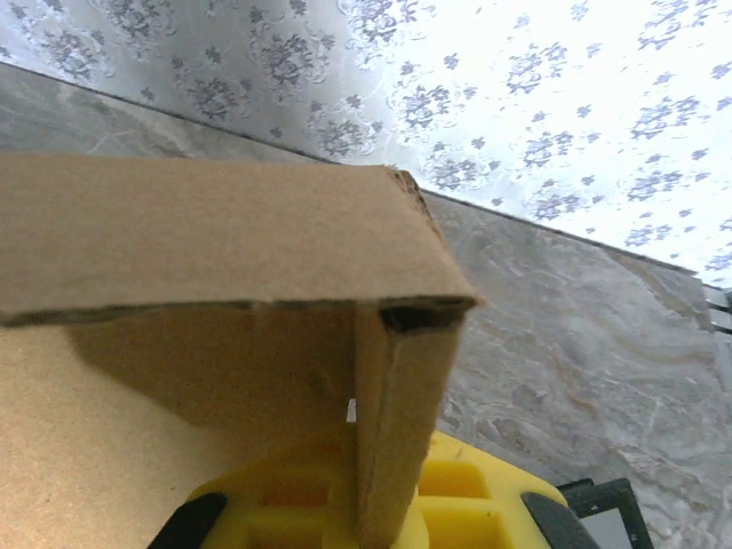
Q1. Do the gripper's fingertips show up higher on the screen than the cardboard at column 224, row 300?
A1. nope

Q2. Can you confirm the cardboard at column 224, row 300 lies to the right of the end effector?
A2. nope

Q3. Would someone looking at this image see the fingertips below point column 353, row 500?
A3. nope

